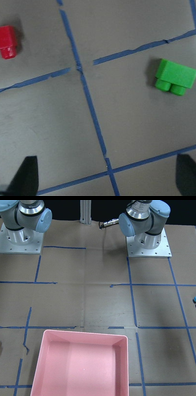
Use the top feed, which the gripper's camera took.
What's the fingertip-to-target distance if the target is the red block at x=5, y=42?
31.2 cm

